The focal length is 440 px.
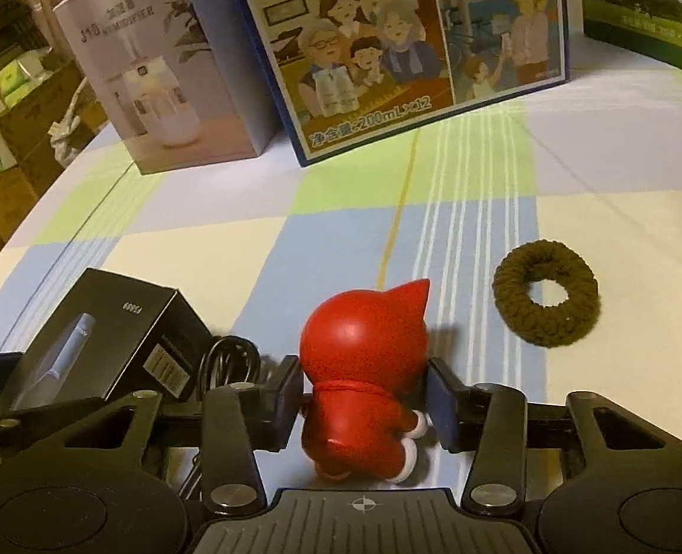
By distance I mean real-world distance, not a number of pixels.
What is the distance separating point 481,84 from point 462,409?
0.255m

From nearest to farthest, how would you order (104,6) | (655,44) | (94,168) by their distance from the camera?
(104,6) → (655,44) → (94,168)

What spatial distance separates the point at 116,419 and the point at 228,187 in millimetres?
249

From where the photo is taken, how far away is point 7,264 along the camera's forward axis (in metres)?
0.351

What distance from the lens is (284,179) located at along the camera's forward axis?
0.965ft

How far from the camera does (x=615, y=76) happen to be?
0.280 m

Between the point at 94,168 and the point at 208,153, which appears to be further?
the point at 94,168

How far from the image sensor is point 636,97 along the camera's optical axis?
255 millimetres

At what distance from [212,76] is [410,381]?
0.252 metres

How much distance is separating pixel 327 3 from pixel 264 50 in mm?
46

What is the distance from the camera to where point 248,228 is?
26.7cm

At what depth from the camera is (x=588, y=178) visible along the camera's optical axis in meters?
0.216

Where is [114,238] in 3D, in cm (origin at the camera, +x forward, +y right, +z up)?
(31.1, -17.5, 2.9)

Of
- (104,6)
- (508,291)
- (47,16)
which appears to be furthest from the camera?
(47,16)

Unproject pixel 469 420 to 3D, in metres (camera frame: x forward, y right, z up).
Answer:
(0.094, 0.029, -0.033)

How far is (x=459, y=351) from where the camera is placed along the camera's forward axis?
0.173 m

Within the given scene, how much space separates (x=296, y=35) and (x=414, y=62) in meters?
0.079

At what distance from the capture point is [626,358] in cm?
14.6

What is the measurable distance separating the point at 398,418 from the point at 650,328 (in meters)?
0.116

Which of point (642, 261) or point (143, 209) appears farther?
point (143, 209)

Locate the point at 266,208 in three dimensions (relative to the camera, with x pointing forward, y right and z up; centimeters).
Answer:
(27.6, -4.7, 4.3)

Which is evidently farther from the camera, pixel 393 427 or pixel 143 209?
pixel 143 209

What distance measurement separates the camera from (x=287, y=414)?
0.108 meters
